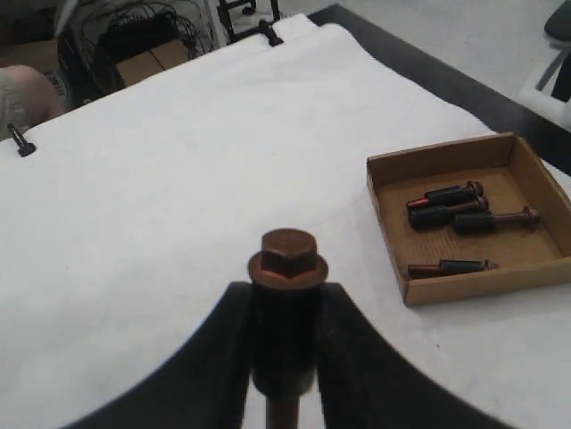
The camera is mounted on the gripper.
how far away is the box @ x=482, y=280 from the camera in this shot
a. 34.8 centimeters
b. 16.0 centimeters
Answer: a.
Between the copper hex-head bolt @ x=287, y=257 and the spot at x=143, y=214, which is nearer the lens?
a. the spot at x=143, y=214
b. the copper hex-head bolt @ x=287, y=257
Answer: b.
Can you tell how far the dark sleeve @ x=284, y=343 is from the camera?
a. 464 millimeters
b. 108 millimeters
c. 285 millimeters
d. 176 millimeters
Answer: b.
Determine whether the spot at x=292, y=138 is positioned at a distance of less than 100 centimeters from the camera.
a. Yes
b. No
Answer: a.
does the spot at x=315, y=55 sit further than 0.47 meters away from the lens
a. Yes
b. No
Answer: a.
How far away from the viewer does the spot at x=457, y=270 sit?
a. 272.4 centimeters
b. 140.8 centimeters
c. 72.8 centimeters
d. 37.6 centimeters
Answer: d.
